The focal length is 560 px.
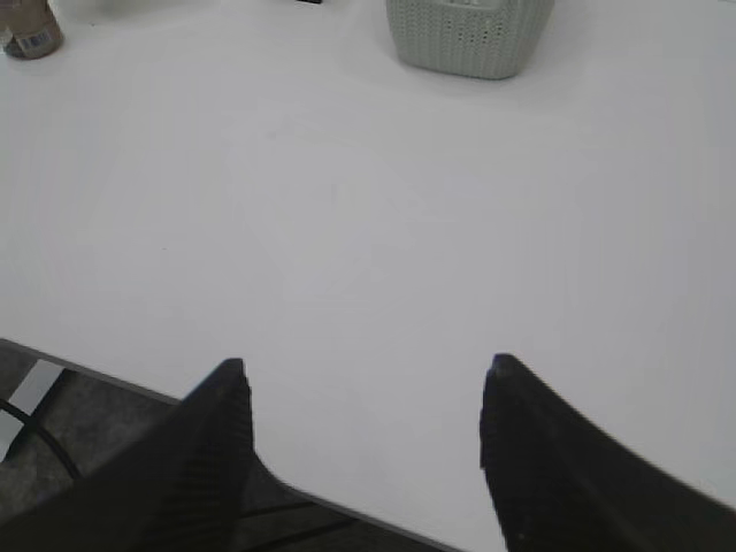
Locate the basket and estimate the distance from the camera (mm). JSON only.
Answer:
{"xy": [466, 32], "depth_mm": 481}

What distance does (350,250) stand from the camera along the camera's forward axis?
0.41 meters

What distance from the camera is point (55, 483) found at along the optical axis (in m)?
1.07

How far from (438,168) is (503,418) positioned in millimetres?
366

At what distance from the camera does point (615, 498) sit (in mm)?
69

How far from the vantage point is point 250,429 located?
114 mm

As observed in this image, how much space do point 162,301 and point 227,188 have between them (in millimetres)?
109

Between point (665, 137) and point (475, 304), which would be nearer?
point (475, 304)

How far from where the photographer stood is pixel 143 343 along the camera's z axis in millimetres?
370

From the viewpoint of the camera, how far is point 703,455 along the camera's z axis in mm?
316

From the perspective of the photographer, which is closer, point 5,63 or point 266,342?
point 266,342

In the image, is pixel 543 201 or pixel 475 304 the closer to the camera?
pixel 475 304

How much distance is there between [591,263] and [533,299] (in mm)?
53

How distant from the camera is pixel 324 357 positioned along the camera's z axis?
1.179 ft

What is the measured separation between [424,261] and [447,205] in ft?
0.18

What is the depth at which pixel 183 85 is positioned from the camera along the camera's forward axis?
528mm

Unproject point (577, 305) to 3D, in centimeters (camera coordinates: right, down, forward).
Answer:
(13.8, 3.4, 37.6)

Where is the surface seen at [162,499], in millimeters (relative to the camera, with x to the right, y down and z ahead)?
(-26, 30, 71)
